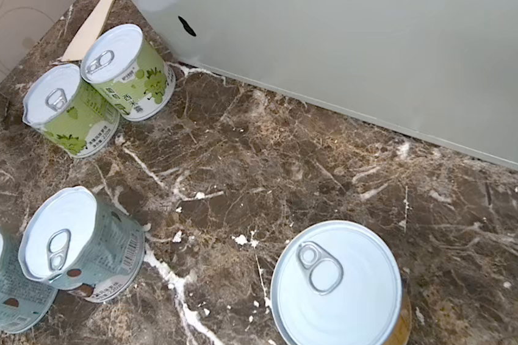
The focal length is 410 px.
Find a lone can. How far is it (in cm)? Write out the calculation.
Pixel: (339, 295)
Opposite edges: (278, 329), (402, 275)
Apparent span = √((402 - 278)² + (329 - 275)²) = 135 px
Real span ≈ 7.4 cm
Distance = focal length × real span / apparent span = 410 × 7.4 / 135 = 22.5 cm
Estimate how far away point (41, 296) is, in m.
0.364
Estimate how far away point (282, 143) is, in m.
0.369
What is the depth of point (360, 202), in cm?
31.6
